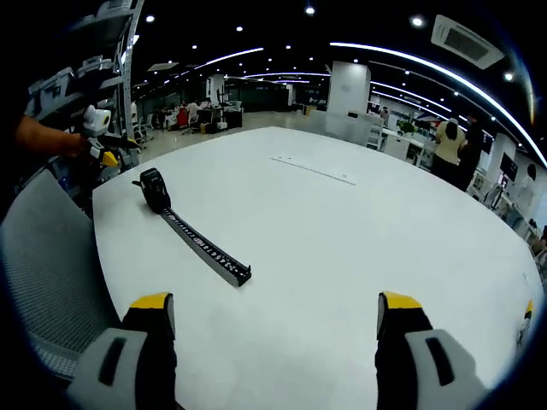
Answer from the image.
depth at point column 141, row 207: 0.34 meters
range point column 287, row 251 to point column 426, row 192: 0.62 meters
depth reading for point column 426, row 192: 0.51 meters
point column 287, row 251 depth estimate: 0.28 meters
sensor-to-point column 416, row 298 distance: 0.19 meters
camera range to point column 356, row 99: 4.90 meters
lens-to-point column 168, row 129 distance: 4.66 meters
